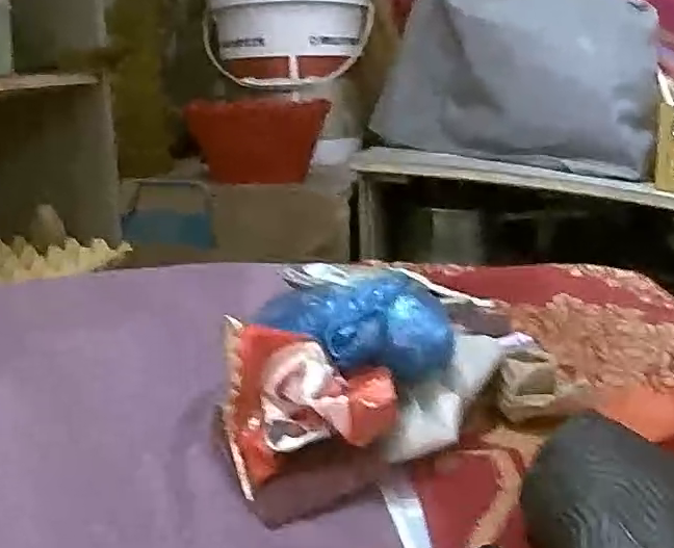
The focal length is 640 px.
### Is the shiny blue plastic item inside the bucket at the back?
No, it is in the pile on the cloth-covered surface in front.

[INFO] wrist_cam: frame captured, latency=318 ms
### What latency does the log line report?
The log line reports a latency of 318 ms.

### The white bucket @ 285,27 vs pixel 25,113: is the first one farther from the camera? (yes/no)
yes

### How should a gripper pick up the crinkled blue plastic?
Pinch a loose fold gently and lift slowly.

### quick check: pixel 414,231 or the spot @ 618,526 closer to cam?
The spot @ 618,526 is the nearer one.

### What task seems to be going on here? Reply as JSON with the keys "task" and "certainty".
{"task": "picking up or sorting a pile of wrappers and plastic packaging", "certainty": "low"}

